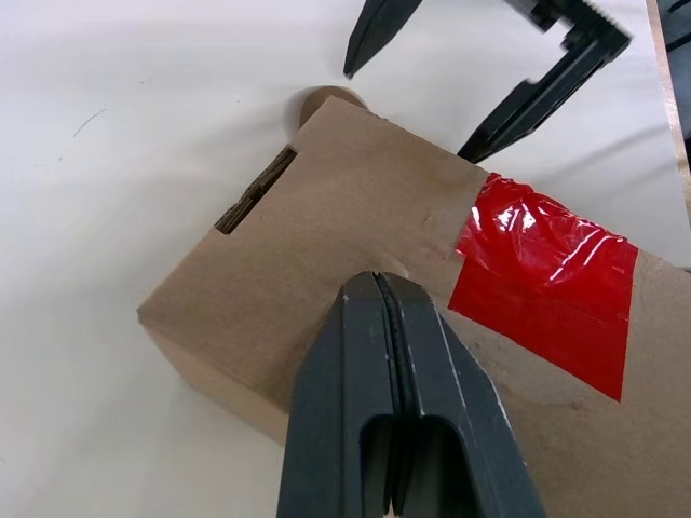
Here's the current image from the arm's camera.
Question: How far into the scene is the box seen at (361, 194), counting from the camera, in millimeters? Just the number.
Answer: 116

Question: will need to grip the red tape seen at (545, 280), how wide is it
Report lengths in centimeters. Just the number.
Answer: 4.8

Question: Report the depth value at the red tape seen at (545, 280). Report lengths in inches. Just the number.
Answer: 4.3

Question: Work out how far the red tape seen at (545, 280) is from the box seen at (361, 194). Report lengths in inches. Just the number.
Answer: 2.1

